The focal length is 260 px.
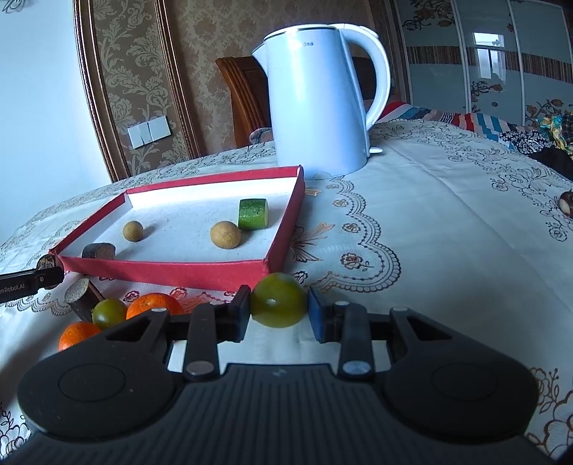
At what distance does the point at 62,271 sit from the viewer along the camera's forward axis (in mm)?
225

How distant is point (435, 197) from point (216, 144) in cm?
114.4

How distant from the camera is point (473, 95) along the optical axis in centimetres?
232.0

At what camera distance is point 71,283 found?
0.842ft

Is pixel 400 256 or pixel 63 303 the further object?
pixel 63 303

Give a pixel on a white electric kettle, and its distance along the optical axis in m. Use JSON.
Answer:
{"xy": [318, 104], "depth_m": 0.347}

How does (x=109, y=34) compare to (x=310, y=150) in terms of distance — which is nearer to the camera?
(x=310, y=150)

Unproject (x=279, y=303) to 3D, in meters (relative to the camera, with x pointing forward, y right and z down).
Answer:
(0.125, 0.001, 0.037)

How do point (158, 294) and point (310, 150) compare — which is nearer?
point (158, 294)

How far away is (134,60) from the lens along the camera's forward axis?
81.3 cm

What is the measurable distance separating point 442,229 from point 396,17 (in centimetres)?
375.6

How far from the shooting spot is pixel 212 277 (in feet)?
0.654

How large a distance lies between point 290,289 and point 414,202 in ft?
0.699

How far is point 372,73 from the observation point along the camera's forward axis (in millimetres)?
1962

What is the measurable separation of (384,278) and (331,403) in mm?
157

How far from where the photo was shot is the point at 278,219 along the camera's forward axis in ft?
0.959

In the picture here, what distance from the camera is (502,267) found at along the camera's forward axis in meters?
0.160

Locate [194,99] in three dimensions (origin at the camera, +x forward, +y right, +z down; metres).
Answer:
(1.102, -0.386, -0.590)
